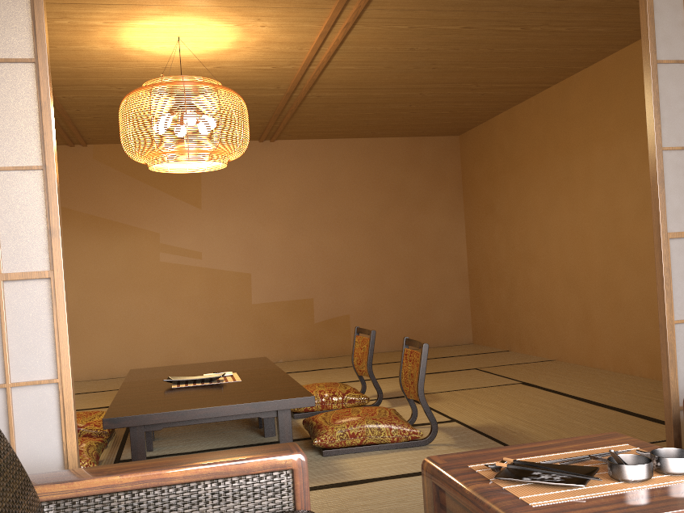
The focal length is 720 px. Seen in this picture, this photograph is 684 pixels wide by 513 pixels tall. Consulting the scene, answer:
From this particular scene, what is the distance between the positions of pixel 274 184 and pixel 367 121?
52.8 inches

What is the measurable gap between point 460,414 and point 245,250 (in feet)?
13.4

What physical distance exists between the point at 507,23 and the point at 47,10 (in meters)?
2.79

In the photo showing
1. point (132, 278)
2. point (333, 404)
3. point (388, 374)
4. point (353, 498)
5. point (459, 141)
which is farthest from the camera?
point (459, 141)

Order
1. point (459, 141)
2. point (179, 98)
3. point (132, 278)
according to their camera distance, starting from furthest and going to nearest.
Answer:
1. point (459, 141)
2. point (132, 278)
3. point (179, 98)

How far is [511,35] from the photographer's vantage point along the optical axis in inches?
196

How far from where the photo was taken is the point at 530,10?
451cm

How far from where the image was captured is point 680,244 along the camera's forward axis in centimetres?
316

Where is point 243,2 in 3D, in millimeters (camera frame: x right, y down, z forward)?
(-551, -1422, 4072)

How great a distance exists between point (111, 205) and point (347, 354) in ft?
10.1

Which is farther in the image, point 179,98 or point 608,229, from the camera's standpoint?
point 608,229

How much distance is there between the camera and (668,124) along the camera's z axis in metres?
3.50

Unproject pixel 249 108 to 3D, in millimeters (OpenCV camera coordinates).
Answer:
(-843, -1341, 6574)

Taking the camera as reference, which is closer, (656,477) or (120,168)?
(656,477)

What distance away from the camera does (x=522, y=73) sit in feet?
19.7

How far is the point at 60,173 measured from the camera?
761 centimetres

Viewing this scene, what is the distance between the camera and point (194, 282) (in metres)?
7.87

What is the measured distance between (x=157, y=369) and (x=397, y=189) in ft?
13.8

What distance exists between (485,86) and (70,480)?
5469 mm

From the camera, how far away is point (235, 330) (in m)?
7.95

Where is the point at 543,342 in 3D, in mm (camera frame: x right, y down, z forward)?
(1948, 830, 6893)

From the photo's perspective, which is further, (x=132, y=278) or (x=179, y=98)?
(x=132, y=278)

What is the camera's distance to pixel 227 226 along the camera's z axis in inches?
314
